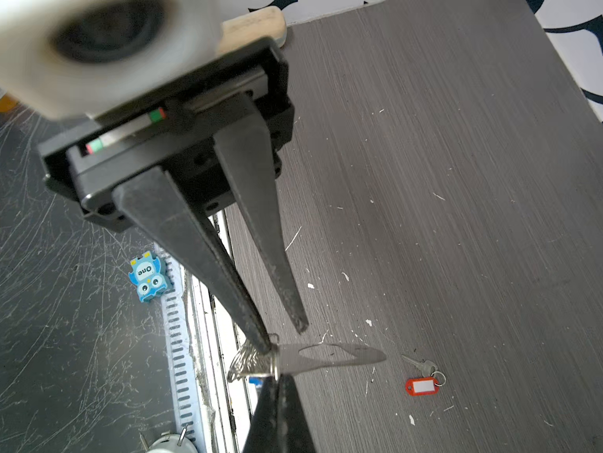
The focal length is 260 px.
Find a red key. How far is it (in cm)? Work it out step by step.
Position in the image: (421, 386)
Opposite edges: (405, 387), (437, 385)
Size in pixels = sqrt((437 - 405)^2 + (387 - 385)^2) = 32 px
True size ≈ 4.7 cm
Distance from the camera = focal length * true size / size in pixels = 260 * 4.7 / 32 = 38.2 cm
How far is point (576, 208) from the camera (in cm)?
44.8
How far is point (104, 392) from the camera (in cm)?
40.4
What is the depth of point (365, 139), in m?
0.49
